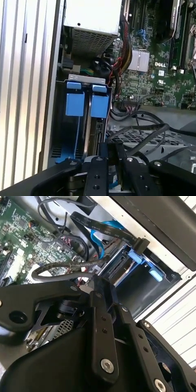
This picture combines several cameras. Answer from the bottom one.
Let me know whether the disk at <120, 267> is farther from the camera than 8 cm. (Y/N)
Y

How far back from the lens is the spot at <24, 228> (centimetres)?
31.1 cm

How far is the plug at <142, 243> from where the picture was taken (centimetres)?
13.3 cm

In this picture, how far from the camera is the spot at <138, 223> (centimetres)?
14.9 cm

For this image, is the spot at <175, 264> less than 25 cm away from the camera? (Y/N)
Y

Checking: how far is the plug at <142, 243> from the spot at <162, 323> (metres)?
0.295 m

